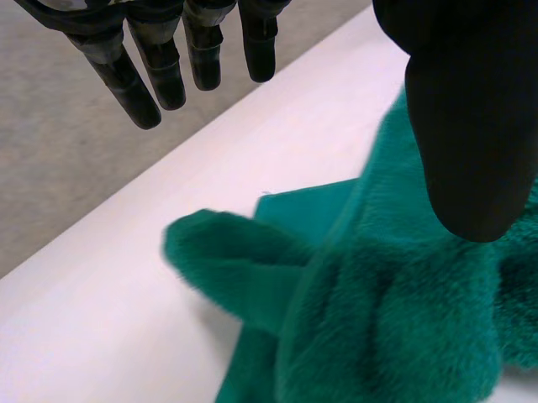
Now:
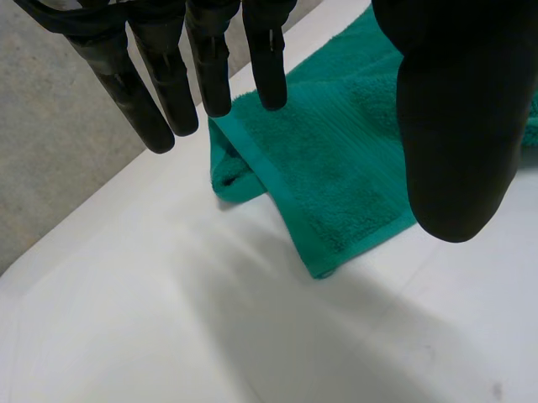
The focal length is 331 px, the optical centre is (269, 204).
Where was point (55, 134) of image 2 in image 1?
[14, 183]
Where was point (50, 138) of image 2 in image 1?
[8, 186]
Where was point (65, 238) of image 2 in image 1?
[13, 293]
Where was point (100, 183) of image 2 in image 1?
[60, 230]
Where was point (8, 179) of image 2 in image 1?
out of view
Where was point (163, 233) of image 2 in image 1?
[106, 304]
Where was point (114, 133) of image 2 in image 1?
[78, 182]
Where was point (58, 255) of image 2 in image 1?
[0, 313]
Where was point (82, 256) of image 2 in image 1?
[24, 319]
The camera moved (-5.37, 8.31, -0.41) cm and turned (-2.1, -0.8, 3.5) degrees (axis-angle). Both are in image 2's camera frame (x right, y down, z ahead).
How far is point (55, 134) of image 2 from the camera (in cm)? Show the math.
Same point in image 1: (14, 183)
Lens distortion: small
Without the rotation = (14, 183) rotated by (2.1, 0.8, -3.5) degrees = (20, 186)
Shift in y = 186 - 134 = 52 px
Pixels from centre = 186 - 204 = -18 px
Depth = (focal length * move down - pixels from centre * move ahead) / shift = (331 * 8.31 - (-18) * (-0.41)) / 52 = (2750.61 - 7.38) / 52 = 2743.23 / 52 = 52.8 cm
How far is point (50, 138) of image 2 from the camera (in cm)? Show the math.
Same point in image 1: (8, 186)
Lens distortion: small
Without the rotation = (8, 186) rotated by (2.1, 0.8, -3.5) degrees = (14, 190)
Shift in y = 190 - 138 = 52 px
Pixels from centre = 190 - 204 = -14 px
Depth = (focal length * move down - pixels from centre * move ahead) / shift = (331 * 8.31 - (-14) * (-0.41)) / 52 = (2750.61 - 5.74) / 52 = 2744.87 / 52 = 52.8 cm
